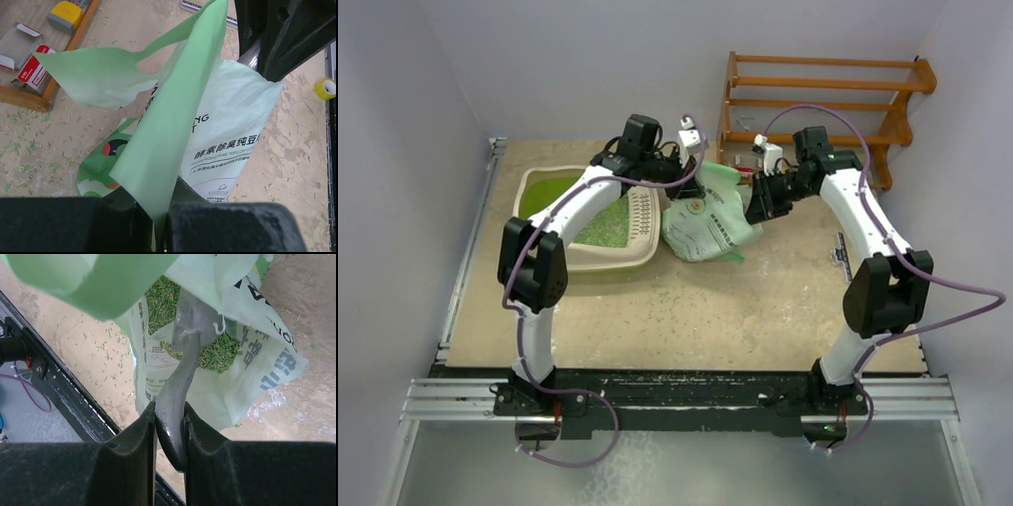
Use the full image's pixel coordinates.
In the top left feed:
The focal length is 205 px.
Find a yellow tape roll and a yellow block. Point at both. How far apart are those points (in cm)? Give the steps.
Yellow tape roll: at (326, 88), depth ≈ 46.4 cm
Yellow block: at (66, 13), depth ≈ 35.7 cm
Offset in the image plane ≈ 55.4 cm
Depth offset = 46.4 − 35.7 = 10.7 cm
Straight-line distance = √(offset in the image plane² + depth offset²) = √(55.4² + 10.7²) = 56.4 cm
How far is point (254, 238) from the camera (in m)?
0.030
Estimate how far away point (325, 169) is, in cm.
40.0
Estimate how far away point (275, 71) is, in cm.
16.8
